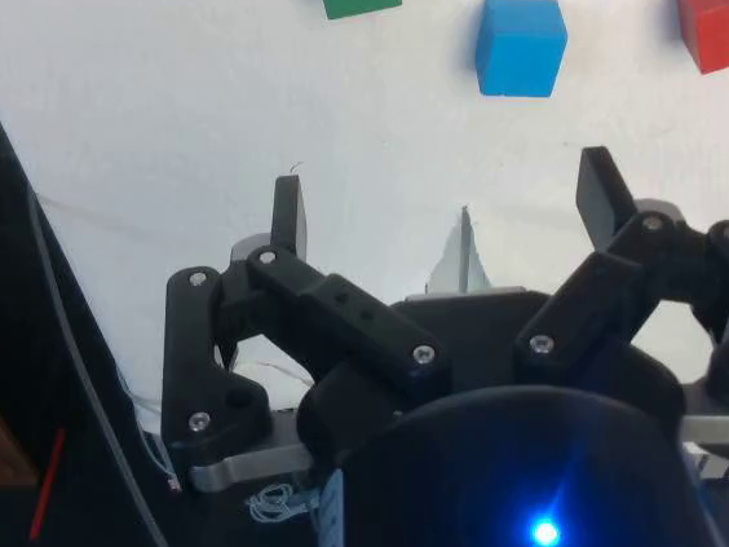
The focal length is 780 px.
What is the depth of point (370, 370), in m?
0.144
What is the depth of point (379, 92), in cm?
61.4
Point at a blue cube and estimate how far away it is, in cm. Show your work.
Position in the image: (524, 35)
Edges: (477, 45), (564, 48)
Size in the image = √((564 - 477)² + (48 - 45)²) = 87 px
Real size ≈ 6.1 cm
Distance = focal length × real size / size in the image = 780 × 6.1 / 87 = 54.7 cm
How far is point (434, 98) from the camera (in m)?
0.617
